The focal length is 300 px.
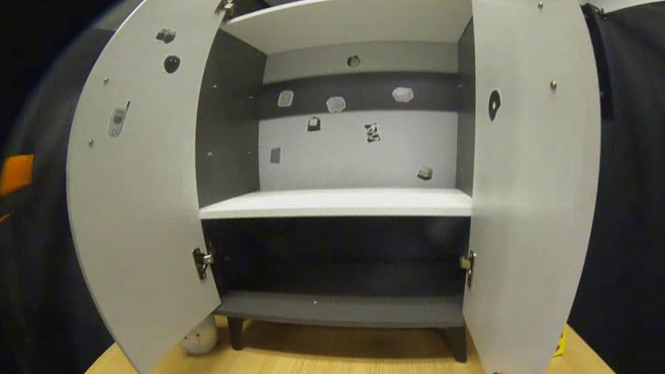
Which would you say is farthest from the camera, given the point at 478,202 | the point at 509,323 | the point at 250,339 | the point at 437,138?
the point at 437,138

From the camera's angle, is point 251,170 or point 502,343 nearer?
point 502,343

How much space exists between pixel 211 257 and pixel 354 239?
344mm

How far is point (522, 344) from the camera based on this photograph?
16.2 centimetres

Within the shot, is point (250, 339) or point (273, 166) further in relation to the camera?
point (273, 166)

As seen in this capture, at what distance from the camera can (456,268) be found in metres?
0.581

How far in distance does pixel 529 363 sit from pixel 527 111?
0.797ft

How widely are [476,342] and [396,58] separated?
2.305ft

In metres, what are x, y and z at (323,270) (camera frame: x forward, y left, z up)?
(0.639, 0.026, -0.216)

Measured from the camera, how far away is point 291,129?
2.343ft

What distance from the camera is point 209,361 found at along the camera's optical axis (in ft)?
1.517

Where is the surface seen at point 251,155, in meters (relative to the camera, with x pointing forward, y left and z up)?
(0.707, 0.208, 0.095)

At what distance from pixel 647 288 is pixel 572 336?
0.456 metres

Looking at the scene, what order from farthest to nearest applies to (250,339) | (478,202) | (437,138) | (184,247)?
(437,138)
(250,339)
(184,247)
(478,202)

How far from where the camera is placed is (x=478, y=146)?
347mm

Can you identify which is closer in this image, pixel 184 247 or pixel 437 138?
pixel 184 247

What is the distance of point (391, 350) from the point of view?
0.469m

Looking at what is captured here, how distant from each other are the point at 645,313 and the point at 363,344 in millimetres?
919

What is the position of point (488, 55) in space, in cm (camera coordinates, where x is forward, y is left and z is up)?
(29.1, -17.4, 20.5)

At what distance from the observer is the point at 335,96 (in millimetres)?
683

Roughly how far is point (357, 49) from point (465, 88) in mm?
307

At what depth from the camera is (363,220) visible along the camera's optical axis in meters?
0.672

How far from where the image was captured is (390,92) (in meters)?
0.653
